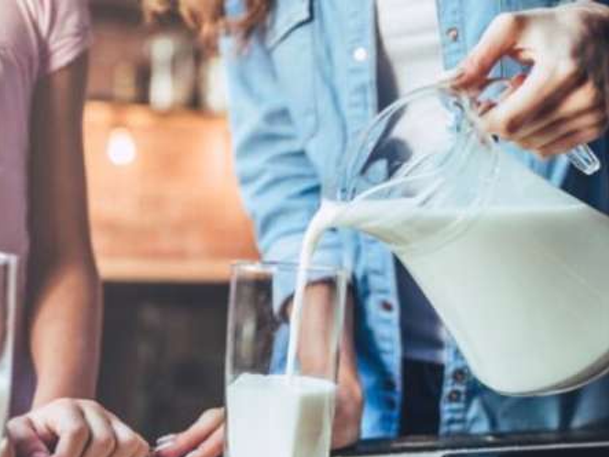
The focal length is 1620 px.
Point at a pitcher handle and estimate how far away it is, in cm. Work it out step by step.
Pixel: (572, 156)
Edge pixels: (450, 73), (598, 168)
Size in the image = √((598 - 450)² + (168 - 73)²) = 176 px
True size ≈ 11.2 cm
Distance from the camera = focal length · true size / size in the image = 1620 · 11.2 / 176 = 103.1 cm
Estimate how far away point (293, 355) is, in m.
0.95
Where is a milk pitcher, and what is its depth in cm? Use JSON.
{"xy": [495, 247], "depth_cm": 97.2}
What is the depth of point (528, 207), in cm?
97.3
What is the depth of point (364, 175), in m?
1.00
